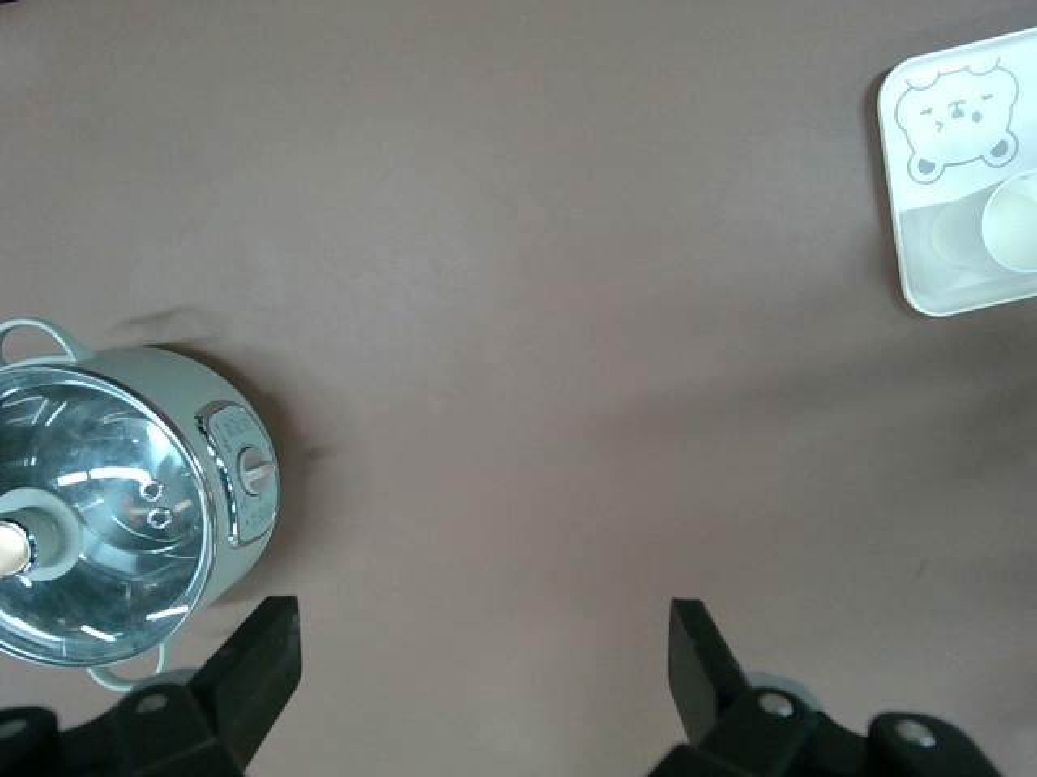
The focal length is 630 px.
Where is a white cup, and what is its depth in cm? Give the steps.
Pixel: (984, 230)
Opposite edges: (984, 190), (984, 269)
Apparent span = 269 - 190 = 79 px
Actual span ≈ 6.0 cm
Depth = focal length × actual span / apparent span = 630 × 6.0 / 79 = 47.8 cm
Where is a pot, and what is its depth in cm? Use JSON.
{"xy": [141, 486], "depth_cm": 53.4}
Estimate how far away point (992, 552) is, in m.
0.596
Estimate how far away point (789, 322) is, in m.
0.570
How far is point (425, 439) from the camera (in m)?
0.598
